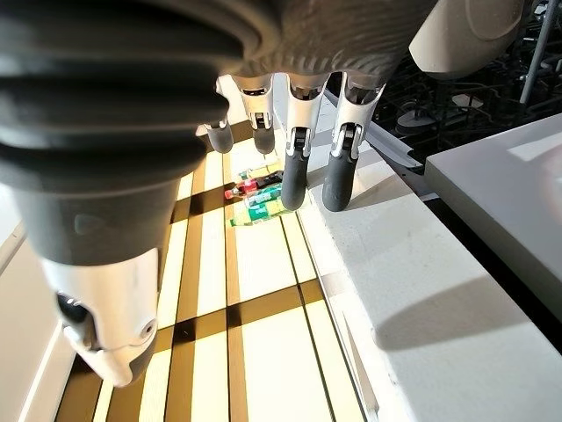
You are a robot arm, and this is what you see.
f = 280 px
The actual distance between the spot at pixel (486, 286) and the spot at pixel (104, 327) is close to 13.2 cm.
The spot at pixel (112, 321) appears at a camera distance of 7.0 cm.
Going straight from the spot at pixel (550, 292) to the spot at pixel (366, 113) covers 12.9 cm.
